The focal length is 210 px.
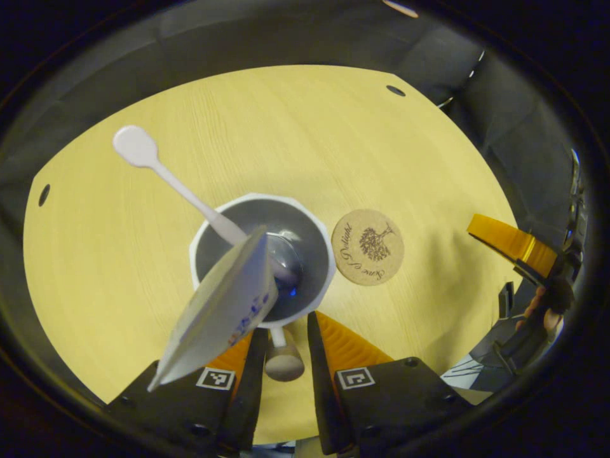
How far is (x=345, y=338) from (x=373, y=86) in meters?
0.53

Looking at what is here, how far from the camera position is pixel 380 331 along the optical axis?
201 mm

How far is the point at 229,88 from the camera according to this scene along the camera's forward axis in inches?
11.51

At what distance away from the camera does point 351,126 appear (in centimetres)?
27.9

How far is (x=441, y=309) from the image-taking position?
0.22 m

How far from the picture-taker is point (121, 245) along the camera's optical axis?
179 millimetres

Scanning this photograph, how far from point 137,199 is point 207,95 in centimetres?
27.3

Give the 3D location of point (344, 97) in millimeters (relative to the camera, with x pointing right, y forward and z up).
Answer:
(83, 308, 290)

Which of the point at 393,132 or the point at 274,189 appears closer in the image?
the point at 274,189

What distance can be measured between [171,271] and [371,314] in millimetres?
233

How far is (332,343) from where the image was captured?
3.84 inches

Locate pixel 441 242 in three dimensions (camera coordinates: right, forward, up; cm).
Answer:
(20.0, 24.6, -2.1)

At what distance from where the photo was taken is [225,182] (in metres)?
0.22

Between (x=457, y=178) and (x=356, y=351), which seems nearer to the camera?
(x=356, y=351)

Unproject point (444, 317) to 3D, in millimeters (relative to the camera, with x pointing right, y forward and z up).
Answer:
(210, 217, -144)

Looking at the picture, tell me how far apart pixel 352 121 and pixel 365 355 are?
34.3cm

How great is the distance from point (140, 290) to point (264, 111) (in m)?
0.34

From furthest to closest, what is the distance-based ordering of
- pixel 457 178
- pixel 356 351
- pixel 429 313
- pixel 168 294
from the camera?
pixel 457 178 → pixel 429 313 → pixel 168 294 → pixel 356 351

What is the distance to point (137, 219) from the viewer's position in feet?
0.63

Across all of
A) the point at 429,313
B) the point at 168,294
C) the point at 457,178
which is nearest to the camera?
the point at 168,294

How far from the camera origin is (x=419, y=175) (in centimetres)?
27.1

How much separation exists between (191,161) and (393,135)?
323 mm

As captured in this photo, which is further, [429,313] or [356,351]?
[429,313]
